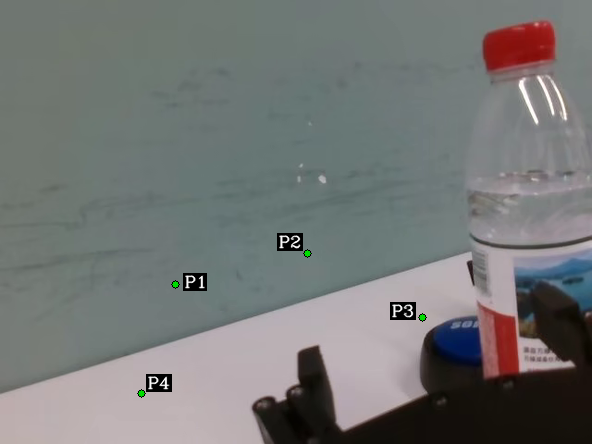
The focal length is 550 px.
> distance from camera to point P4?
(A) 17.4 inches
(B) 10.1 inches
(A)
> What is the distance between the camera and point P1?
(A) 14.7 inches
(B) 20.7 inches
(B)
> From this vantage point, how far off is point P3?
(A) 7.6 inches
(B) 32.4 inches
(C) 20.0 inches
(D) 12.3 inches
(C)
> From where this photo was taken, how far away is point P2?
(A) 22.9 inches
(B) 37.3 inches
(A)
